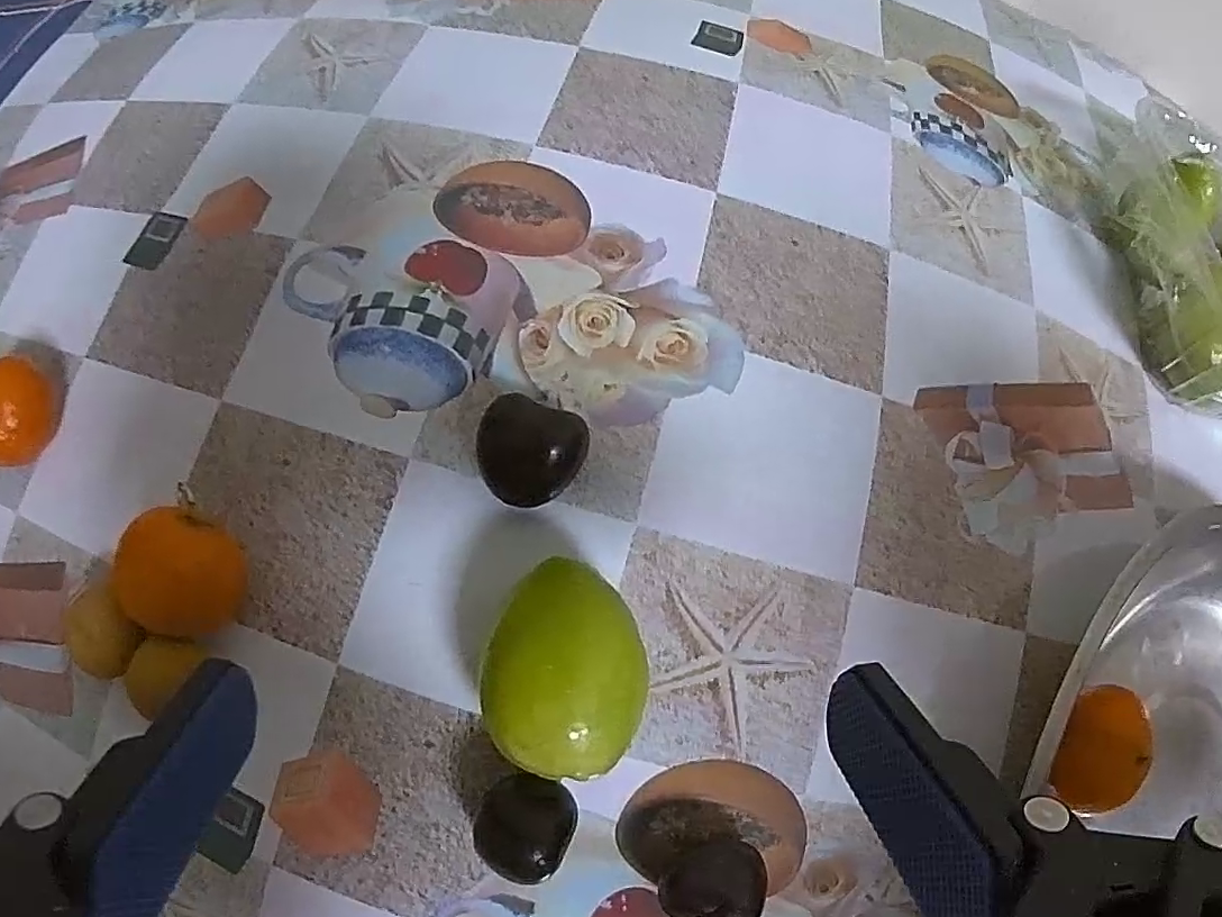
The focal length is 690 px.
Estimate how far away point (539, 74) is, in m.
0.241
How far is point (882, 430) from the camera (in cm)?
19.4
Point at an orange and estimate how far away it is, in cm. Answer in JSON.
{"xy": [8, 418], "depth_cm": 17.5}
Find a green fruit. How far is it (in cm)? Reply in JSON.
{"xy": [564, 678], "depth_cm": 14.3}
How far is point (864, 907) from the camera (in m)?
0.149
